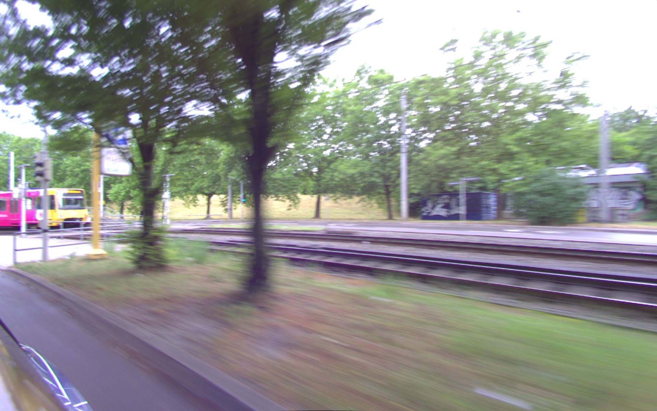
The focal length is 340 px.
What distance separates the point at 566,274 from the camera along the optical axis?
642 cm

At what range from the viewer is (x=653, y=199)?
30724mm

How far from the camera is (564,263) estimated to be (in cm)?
809

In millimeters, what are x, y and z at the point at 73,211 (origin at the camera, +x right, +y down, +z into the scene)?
(-21241, 562, 29060)

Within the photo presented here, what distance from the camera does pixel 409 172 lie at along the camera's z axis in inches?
1206

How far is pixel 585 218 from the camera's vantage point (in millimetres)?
20324

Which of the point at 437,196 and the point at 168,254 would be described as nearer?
the point at 168,254

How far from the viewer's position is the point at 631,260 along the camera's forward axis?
8.25 meters

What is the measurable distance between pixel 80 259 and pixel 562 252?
14264 mm

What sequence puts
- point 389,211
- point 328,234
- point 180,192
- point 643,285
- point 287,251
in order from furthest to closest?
1. point 180,192
2. point 389,211
3. point 328,234
4. point 287,251
5. point 643,285

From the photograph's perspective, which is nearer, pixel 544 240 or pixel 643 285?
pixel 643 285

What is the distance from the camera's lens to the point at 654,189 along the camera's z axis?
2777 centimetres

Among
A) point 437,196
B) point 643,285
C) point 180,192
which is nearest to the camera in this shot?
point 643,285

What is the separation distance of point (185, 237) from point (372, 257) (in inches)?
215

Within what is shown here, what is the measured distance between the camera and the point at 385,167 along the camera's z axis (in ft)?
96.5

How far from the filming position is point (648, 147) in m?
31.5

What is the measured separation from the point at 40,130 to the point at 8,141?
278ft

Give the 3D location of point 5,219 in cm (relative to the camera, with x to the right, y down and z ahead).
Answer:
(-2835, 129, 3043)

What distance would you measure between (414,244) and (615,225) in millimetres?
13559

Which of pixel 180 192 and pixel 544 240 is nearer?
pixel 544 240

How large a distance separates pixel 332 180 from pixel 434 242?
20.1m

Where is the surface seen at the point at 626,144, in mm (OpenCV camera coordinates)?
(20049, -3839, 22578)

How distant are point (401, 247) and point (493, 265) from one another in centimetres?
420
